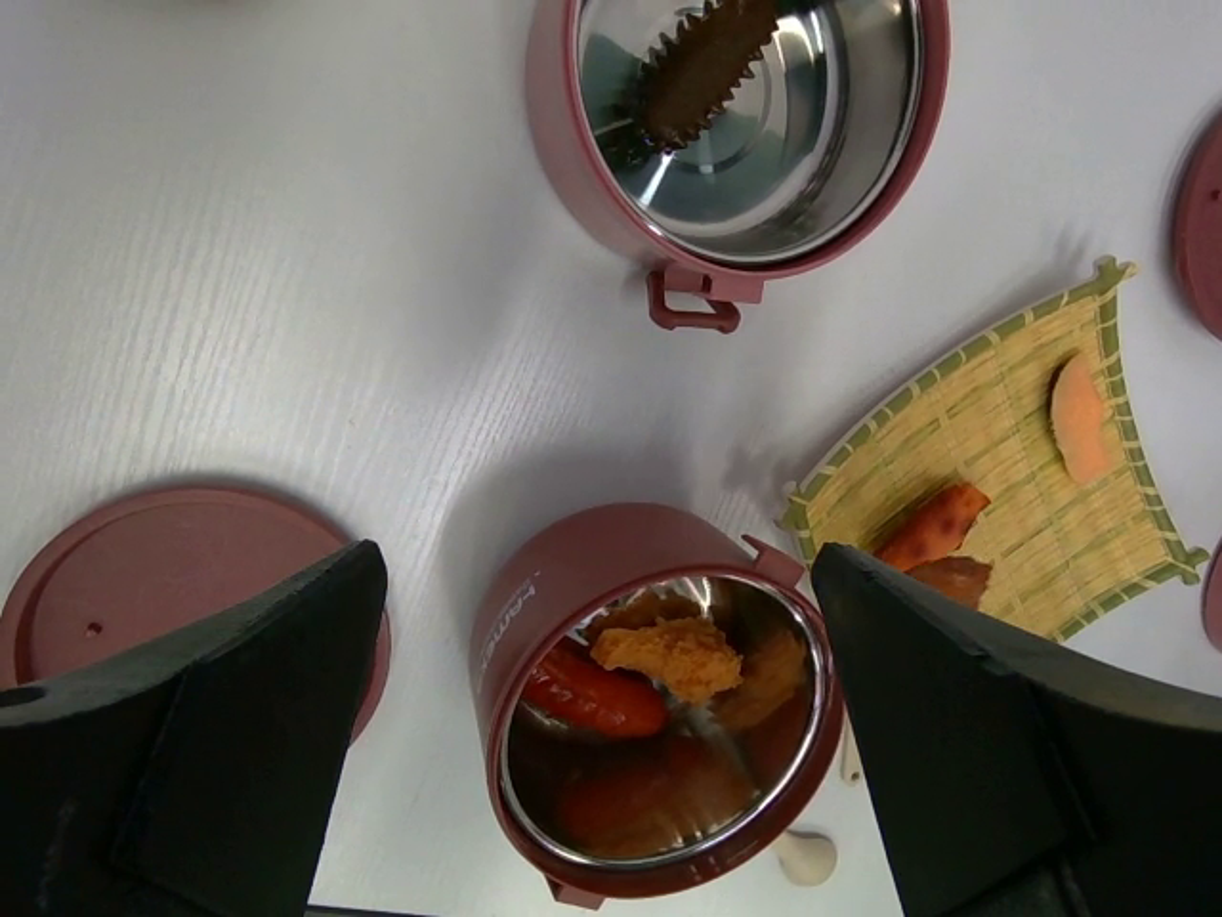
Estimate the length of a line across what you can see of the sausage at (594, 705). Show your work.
Physical span ≈ 2.8 cm
Edge pixels: (583, 726), (612, 672)
Apparent span = √((612 - 583)² + (726 - 672)²) = 61 px
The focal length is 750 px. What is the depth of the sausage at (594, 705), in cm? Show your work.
Distance = focal length · physical span / apparent span = 750 · 2.8 / 61 = 34.4 cm
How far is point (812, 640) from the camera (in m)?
0.300
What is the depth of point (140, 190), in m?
0.261
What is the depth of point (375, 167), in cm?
28.1
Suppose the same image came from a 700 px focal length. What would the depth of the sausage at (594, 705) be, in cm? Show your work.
Distance = focal length · physical span / apparent span = 700 · 2.8 / 61 = 32.1 cm
